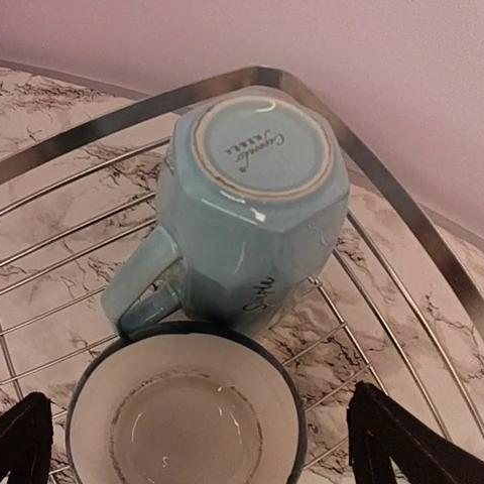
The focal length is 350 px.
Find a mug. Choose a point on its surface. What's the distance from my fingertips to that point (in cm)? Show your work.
Where the fingertips would meet: at (198, 415), depth ≈ 9.4 cm
Mug: at (253, 196), depth ≈ 10.2 cm
Ahead = object depth - fingertip depth = 10.2 - 9.4 = 0.8 cm
Right of the fingertips ≈ 1.7 cm
Down from the fingertips ≈ -6.5 cm
Distance = sqrt(ahead^2 + right^2 + down^2) = sqrt(0.8^2 + 1.7^2 + (-6.5)^2) = 6.8 cm
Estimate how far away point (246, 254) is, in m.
0.109
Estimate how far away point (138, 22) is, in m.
0.269
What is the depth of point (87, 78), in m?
0.345
